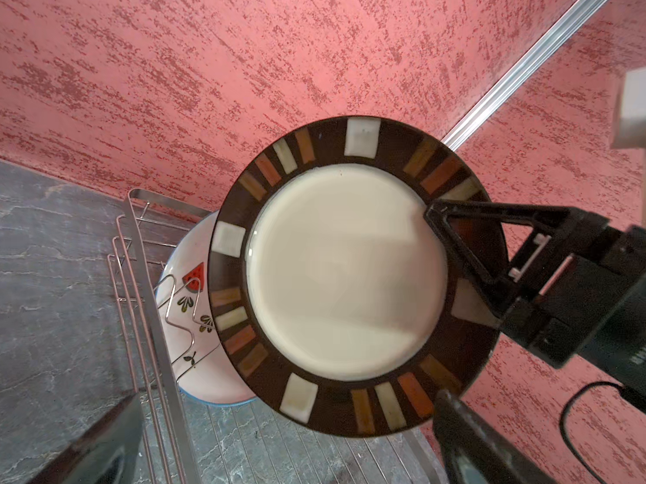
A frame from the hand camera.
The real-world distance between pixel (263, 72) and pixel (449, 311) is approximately 41.8cm.
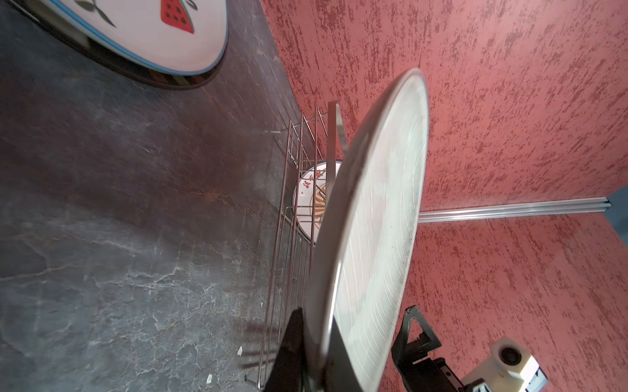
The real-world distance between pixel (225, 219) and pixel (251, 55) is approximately 24.4cm.
